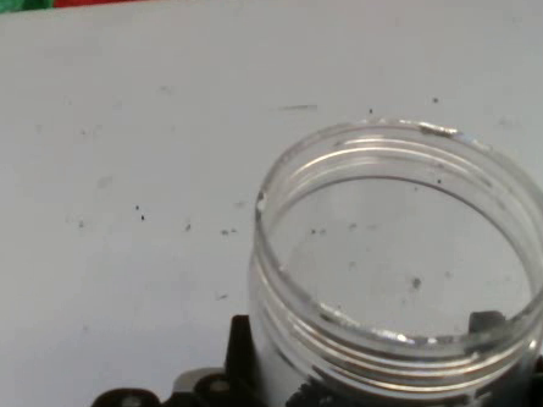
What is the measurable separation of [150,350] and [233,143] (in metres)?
0.172

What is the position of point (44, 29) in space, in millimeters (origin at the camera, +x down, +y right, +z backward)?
(-152, -199, -643)

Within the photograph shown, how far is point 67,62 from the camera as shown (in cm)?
60.2

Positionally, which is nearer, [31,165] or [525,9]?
[31,165]

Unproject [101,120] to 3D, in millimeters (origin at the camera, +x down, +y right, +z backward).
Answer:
(-61, -125, -541)

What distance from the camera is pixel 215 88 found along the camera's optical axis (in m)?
0.554

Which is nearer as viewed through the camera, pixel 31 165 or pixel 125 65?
pixel 31 165

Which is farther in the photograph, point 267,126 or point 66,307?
point 267,126

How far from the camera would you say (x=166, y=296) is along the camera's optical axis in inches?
16.29

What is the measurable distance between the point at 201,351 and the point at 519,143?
240 mm

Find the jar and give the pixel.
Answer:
(406, 297)

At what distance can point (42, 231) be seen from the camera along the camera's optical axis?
46.2cm

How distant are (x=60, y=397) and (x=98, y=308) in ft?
0.188

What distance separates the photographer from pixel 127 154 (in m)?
0.509

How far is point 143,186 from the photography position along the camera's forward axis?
0.483 metres

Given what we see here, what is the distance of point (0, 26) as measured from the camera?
0.657 meters

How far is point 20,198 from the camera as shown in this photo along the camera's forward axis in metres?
0.487

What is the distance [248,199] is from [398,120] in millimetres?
120
